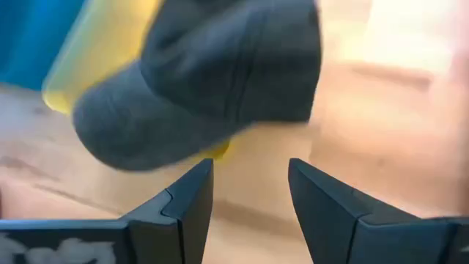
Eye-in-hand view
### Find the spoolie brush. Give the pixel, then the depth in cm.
I can't find the spoolie brush in this picture.

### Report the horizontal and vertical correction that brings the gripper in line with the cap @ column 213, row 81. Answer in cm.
The offset is 2.0cm left and 3.8cm up.

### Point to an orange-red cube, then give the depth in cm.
I can't see the orange-red cube here.

